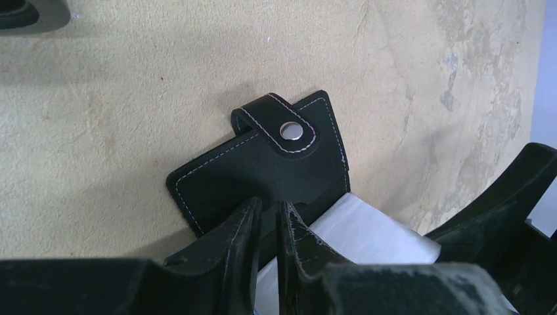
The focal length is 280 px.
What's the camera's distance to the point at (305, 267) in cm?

6.6 centimetres

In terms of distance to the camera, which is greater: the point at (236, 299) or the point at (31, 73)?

the point at (31, 73)

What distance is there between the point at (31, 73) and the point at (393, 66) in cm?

21.7 centimetres

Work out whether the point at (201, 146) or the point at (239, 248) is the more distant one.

the point at (201, 146)

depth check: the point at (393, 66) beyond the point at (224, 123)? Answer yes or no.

yes

